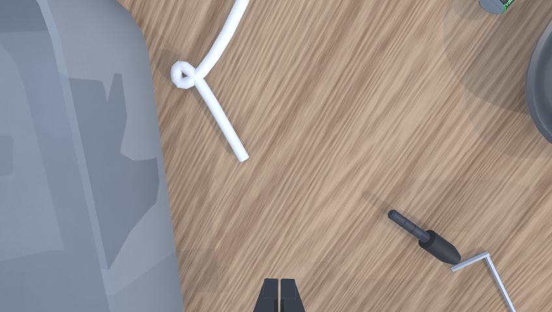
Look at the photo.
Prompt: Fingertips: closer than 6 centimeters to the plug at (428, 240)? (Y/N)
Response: N

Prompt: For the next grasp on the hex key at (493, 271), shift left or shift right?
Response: right

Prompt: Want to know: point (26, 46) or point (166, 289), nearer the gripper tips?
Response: point (166, 289)

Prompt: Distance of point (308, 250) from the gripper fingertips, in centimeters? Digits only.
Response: 5.3

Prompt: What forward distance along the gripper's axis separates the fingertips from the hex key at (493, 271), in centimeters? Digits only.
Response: 4.6

